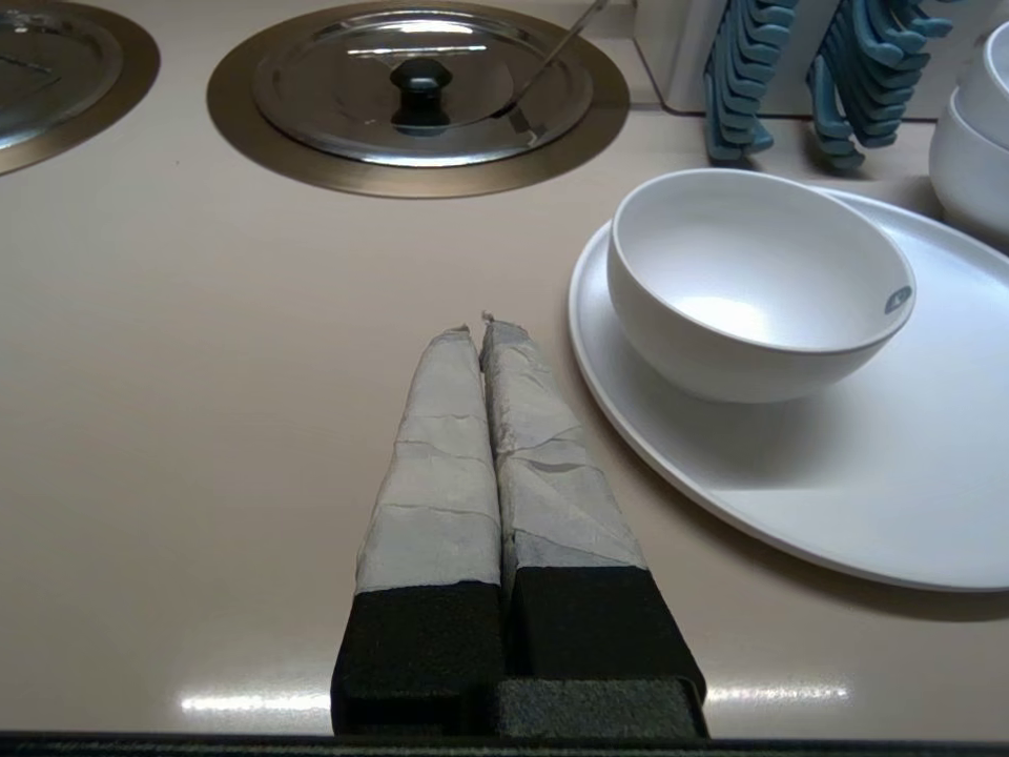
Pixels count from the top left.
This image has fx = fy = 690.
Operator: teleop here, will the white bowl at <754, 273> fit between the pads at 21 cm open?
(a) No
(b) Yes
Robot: b
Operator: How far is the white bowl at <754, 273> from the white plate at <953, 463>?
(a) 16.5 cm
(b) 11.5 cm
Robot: b
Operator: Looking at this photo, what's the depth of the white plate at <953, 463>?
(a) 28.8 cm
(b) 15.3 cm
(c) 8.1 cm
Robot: a
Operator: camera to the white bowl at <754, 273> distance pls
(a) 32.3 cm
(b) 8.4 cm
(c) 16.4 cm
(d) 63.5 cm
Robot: a
